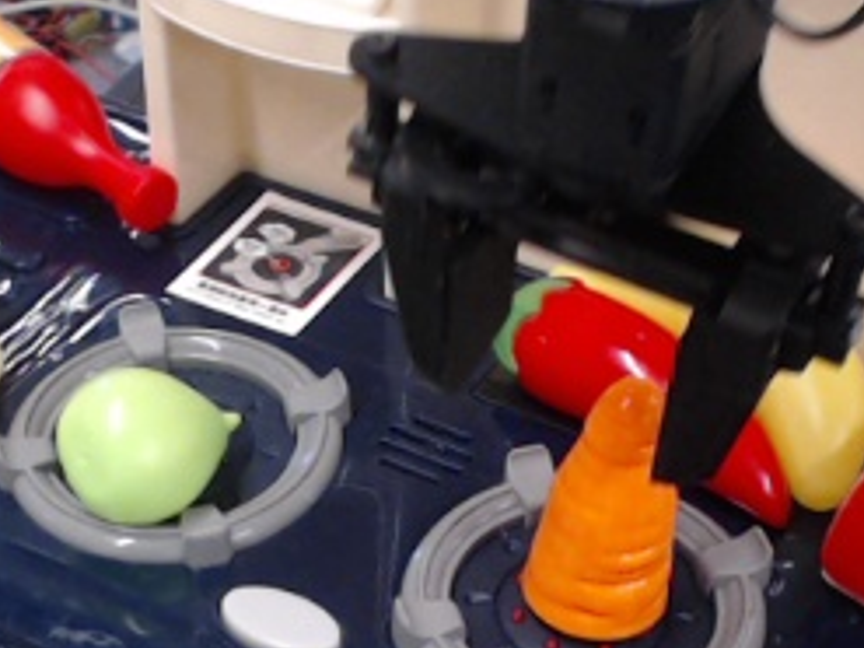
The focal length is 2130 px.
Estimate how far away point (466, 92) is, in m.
0.374
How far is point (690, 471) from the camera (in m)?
0.401
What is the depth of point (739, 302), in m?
0.365
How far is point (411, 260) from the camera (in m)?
0.395
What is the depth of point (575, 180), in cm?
36.1
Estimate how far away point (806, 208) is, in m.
0.357
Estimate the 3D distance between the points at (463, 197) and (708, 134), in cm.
4.6
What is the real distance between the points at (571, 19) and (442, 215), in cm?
5.2
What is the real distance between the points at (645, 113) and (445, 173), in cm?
5.0
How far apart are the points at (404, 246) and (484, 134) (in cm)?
3.2
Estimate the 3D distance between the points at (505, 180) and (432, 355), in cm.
4.1
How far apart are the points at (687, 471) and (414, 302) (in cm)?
6.1
